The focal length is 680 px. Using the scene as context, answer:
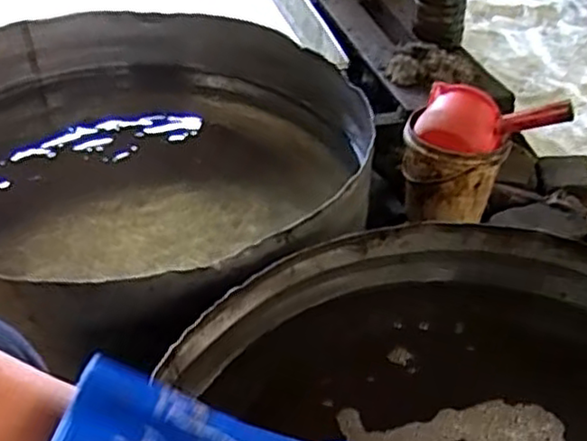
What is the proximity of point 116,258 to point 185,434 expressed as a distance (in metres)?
0.53

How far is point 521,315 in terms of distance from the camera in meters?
0.72

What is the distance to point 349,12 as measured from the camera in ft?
5.95

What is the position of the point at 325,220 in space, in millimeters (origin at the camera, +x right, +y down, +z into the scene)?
(36, 0, 750)

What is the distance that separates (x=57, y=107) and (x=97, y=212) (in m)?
0.30

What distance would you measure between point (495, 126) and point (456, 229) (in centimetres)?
49.8

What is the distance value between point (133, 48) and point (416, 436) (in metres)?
0.80

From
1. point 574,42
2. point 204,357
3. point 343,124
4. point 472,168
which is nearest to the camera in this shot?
point 204,357

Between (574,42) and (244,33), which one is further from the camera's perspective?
(574,42)

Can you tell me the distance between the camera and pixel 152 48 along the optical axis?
44.82 inches

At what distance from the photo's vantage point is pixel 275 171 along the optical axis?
3.334 ft

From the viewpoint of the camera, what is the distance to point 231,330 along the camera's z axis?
2.109 feet

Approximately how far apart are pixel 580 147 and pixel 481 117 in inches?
20.44

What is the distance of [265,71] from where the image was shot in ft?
3.68

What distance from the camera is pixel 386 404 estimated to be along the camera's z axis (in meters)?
0.62

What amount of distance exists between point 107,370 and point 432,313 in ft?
1.38

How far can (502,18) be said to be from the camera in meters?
2.07

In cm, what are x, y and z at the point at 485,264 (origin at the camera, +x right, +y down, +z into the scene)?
(20.9, 4.7, 72.7)

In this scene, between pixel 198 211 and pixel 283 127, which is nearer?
pixel 198 211

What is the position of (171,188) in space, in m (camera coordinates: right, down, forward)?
(-0.164, -0.042, 0.961)

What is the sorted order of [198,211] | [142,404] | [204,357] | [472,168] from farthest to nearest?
1. [472,168]
2. [198,211]
3. [204,357]
4. [142,404]

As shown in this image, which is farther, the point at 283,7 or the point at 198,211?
the point at 283,7

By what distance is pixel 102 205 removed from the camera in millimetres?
911
